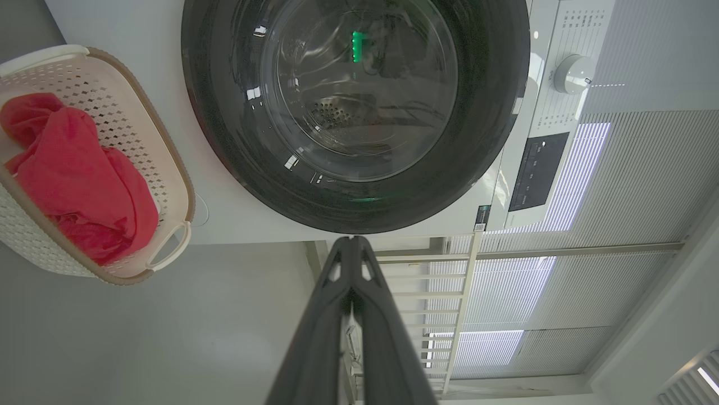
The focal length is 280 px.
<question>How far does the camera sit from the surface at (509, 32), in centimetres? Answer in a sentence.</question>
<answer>Relative to the camera, the surface at (509, 32) sits at a depth of 34 centimetres.</answer>
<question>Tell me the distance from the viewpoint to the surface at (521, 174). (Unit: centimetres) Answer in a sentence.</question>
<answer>In camera coordinates, the surface at (521, 174) has a depth of 52 centimetres.</answer>
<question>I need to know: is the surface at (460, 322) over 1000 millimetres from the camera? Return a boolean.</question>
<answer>True</answer>
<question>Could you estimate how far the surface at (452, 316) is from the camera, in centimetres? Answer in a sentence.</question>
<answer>The depth of the surface at (452, 316) is 232 centimetres.</answer>
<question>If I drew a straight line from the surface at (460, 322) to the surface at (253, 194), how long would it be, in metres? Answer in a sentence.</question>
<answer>The direct distance between the surface at (460, 322) and the surface at (253, 194) works out to 2.27 metres.</answer>
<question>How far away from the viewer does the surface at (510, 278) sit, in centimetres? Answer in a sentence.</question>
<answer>The distance from the camera to the surface at (510, 278) is 213 centimetres.</answer>
